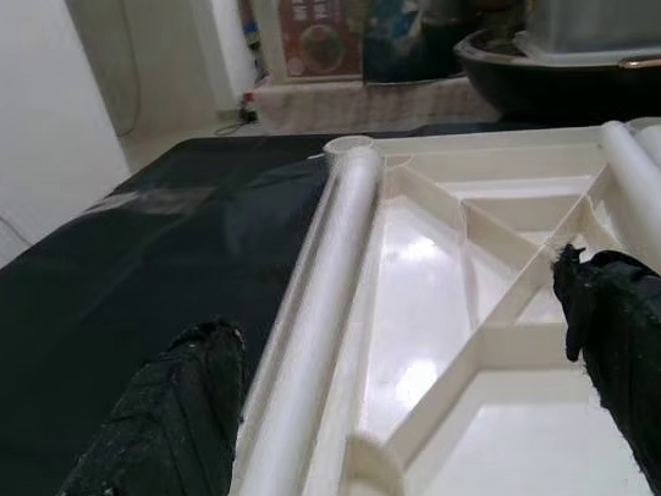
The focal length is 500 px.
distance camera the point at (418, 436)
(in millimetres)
228 millimetres
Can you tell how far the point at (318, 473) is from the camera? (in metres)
0.225 metres
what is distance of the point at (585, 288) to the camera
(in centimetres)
8.5 centimetres
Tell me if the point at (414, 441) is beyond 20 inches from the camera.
no
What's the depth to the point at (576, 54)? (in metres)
0.531 metres
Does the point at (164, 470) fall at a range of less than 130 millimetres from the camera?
yes
